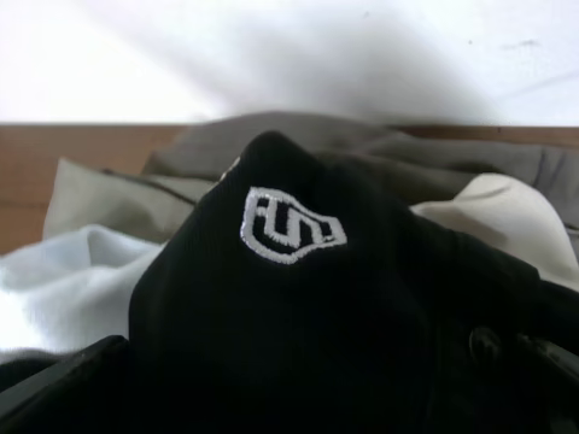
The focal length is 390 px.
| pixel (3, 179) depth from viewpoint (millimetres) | 318 |
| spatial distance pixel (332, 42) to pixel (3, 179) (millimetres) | 275 |
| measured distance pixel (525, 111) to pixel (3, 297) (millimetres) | 251 |
